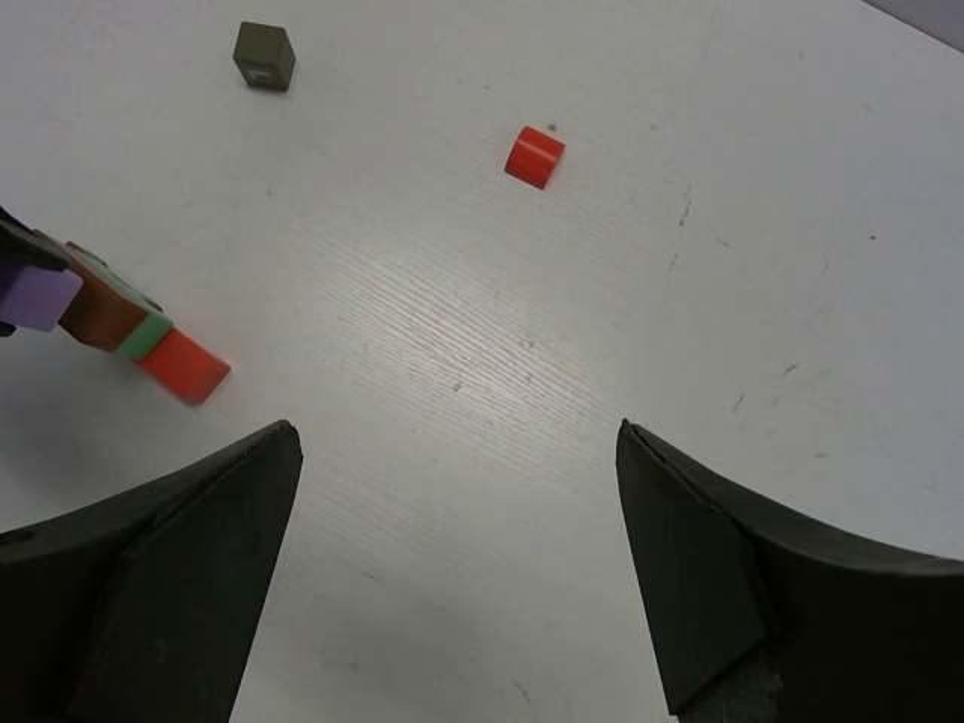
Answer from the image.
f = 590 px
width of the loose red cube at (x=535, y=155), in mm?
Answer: Close to 32 mm.
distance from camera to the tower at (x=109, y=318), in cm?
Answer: The depth is 29.8 cm.
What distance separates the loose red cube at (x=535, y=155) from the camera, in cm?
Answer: I'd estimate 39.8 cm.
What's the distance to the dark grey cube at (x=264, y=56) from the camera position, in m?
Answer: The depth is 0.386 m.
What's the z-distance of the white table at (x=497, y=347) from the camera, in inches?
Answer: That's 15.4 in.
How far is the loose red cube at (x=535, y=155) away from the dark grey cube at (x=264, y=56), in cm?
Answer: Straight line: 19.1 cm.
